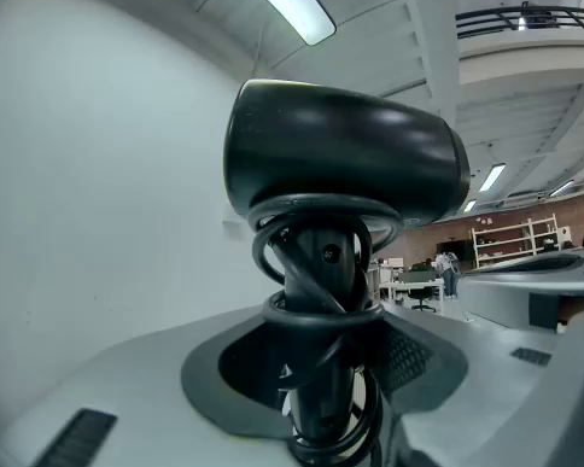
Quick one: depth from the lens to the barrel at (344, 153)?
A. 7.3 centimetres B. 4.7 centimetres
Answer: A
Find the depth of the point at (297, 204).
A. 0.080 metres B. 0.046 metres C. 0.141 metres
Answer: A
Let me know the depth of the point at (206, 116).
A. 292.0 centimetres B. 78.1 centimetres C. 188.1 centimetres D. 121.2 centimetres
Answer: B
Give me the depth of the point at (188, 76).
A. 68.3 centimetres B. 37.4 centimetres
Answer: A
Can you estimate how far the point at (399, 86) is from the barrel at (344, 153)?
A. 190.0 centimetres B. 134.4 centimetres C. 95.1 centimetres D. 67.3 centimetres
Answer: A
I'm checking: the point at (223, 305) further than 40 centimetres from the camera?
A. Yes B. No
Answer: A
